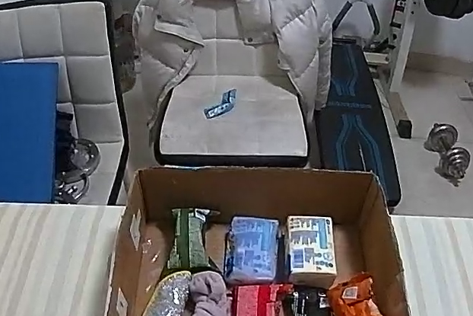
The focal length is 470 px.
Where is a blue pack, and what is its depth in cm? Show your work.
Position in the image: (253, 248)
Endpoints: (227, 249), (277, 252)
Size in the image = √((277 − 227)² + (252 − 249)²) = 50 px
Physical size ≈ 6.4 cm
Distance from the camera = focal length × physical size ÷ size in the image = 470 × 6.4 ÷ 50 = 60.2 cm
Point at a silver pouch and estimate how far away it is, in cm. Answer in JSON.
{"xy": [166, 311], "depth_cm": 52.5}
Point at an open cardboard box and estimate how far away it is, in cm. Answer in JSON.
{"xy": [388, 252], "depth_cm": 51.5}
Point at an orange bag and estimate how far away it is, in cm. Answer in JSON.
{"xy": [360, 309], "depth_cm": 48.3}
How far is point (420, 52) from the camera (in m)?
2.08
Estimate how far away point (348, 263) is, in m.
0.60
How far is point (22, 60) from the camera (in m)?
1.08
